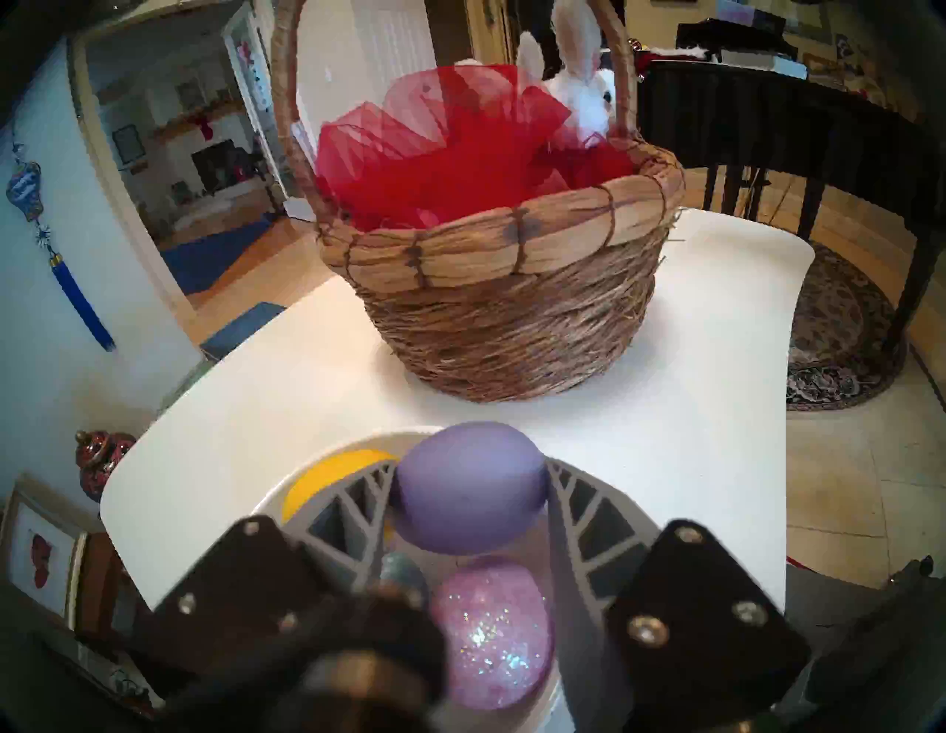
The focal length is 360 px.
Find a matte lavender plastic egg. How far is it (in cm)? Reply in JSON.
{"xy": [470, 487], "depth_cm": 10.3}
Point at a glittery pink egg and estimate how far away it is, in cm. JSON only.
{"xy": [493, 636], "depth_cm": 9.5}
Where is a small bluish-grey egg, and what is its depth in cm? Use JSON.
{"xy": [402, 573], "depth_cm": 12.4}
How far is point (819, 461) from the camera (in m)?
0.897
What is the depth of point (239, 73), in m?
2.584
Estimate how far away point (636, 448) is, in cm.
19.8
